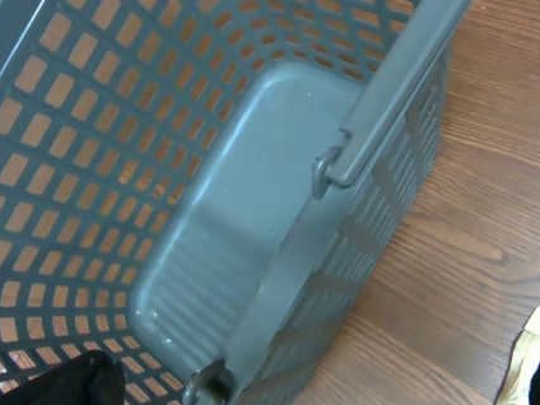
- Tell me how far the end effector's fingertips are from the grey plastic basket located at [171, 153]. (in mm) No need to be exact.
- approx 388 millimeters
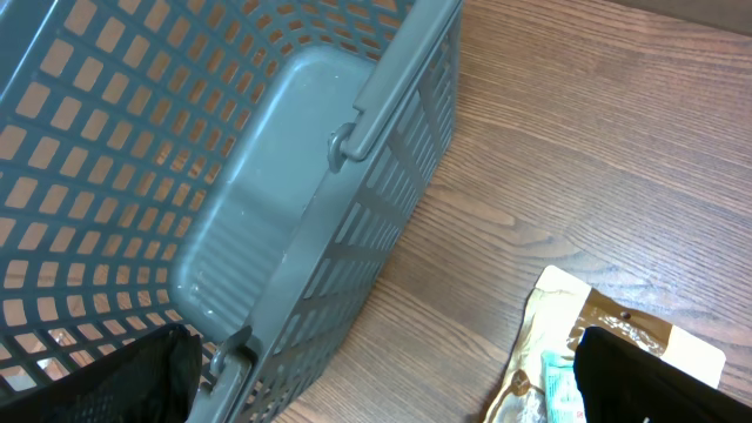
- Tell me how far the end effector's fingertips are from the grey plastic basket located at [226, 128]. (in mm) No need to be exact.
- approx 405 millimeters
